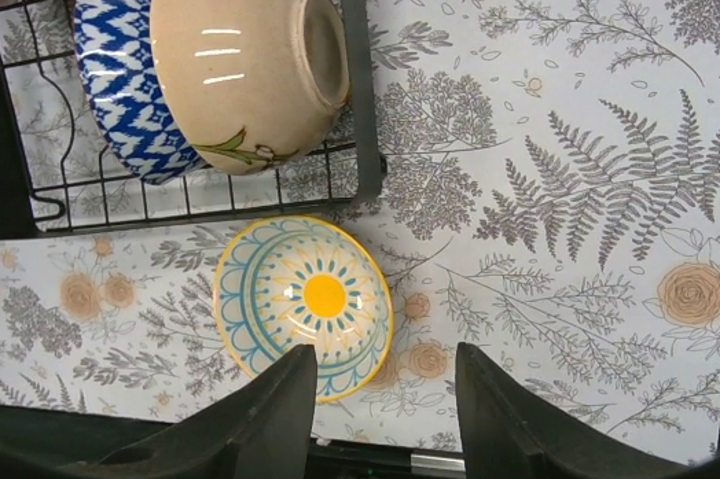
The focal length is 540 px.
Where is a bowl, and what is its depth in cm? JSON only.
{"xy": [296, 280], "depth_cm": 38.3}
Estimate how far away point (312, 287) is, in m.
0.382
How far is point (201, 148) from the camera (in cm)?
27.3
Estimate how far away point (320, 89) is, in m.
0.269
